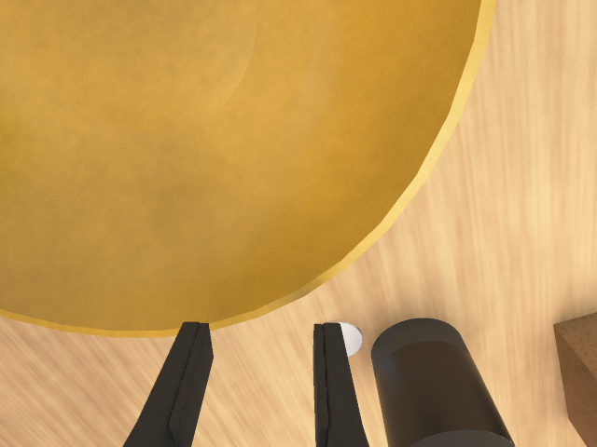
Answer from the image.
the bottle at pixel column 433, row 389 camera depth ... 15.1 centimetres.
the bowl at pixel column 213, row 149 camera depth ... 14.0 centimetres.
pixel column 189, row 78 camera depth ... 13.0 centimetres.
